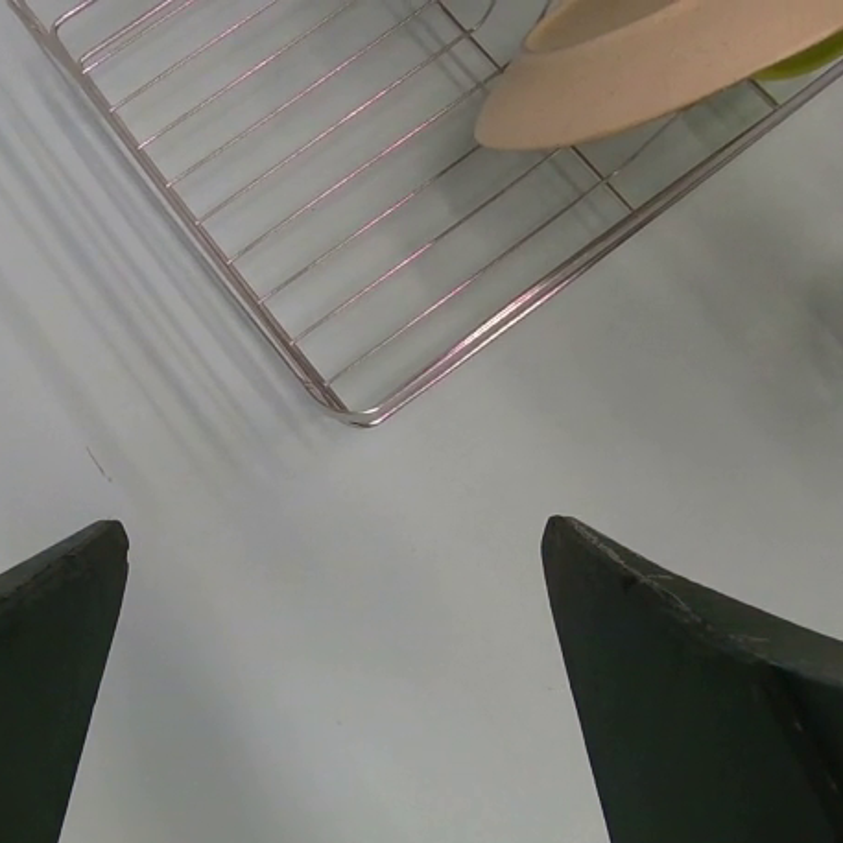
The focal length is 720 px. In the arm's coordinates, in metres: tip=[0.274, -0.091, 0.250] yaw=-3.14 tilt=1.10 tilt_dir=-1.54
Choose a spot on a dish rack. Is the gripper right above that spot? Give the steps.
Dish rack: at (299, 130)
Spot straight below the gripper: (355, 567)
Error right in the image ≈ -0.031 m
Error up in the image ≈ 0.254 m
Image right, in the arm's axes = (cos(yaw), sin(yaw)) = (cos(-3.14), sin(-3.14)) = (-1.000, -0.002)
Image up, in the arm's axes = (-sin(yaw), cos(yaw)) = (0.002, -1.000)
Move = error right × image right + error up × image up = -0.031 × (-1.000, -0.002) + 0.254 × (0.002, -1.000) = (0.032, -0.254) m
Goal = tip + move = (0.274, -0.091) + (0.032, -0.254) = (0.306, -0.345) m
Length of the move = √(0.032² + (-0.254)²) = 0.256 m
Lined up (within 0.02 m)? 0.256 ≥ 0.02, so no
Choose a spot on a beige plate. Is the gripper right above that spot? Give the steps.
Beige plate: at (605, 65)
Spot straight below the gripper: (355, 567)
Error right in the image ≈ 0.103 m
Error up in the image ≈ 0.188 m
Image right, in the arm's axes = (cos(yaw), sin(yaw)) = (cos(-3.14), sin(-3.14)) = (-1.000, -0.002)
Image up, in the arm's axes = (-sin(yaw), cos(yaw)) = (0.002, -1.000)
Move = error right × image right + error up × image up = 0.103 × (-1.000, -0.002) + 0.188 × (0.002, -1.000) = (-0.103, -0.188) m
Goal = tip + move = (0.274, -0.091) + (-0.103, -0.188) = (0.171, -0.279) m
Length of the move = √((-0.103)² + (-0.188)²) = 0.214 m
Lined up (within 0.02 m)? 0.214 ≥ 0.02, so no
